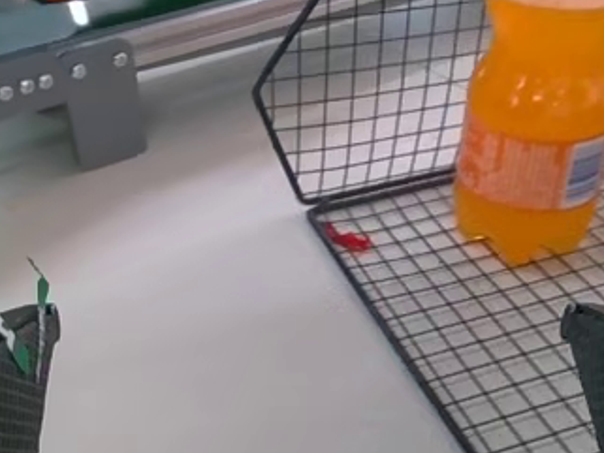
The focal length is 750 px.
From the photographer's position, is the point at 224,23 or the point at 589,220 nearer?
the point at 589,220

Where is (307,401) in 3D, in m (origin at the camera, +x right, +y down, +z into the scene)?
(0.002, 0.065, 0.272)

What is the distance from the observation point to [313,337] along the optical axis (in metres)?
0.301

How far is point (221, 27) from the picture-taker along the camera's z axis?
0.429 metres

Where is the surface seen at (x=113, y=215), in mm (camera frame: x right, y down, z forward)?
(-97, -6, 380)

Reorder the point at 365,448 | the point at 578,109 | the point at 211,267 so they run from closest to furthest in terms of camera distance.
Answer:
1. the point at 365,448
2. the point at 578,109
3. the point at 211,267

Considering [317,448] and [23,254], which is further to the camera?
[23,254]

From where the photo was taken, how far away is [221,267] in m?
0.340

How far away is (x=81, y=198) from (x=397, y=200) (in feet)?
0.549

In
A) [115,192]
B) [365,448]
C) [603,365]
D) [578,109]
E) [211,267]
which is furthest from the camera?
[115,192]

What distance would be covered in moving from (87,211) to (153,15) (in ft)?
0.391

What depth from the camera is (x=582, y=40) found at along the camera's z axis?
28.2cm

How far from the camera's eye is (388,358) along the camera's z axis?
291 mm

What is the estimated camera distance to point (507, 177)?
312mm

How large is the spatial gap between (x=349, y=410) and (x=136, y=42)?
240 millimetres

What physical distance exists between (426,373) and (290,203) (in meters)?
0.132

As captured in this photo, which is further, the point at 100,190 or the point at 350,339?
the point at 100,190

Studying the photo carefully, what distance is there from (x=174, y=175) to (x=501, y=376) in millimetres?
213

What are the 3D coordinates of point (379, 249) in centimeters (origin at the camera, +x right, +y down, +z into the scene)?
(3.5, 1.1, 34.9)

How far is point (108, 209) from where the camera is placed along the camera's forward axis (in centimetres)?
38.6

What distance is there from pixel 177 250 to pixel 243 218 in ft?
0.129

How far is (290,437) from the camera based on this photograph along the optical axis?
25.8cm

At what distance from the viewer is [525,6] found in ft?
0.931
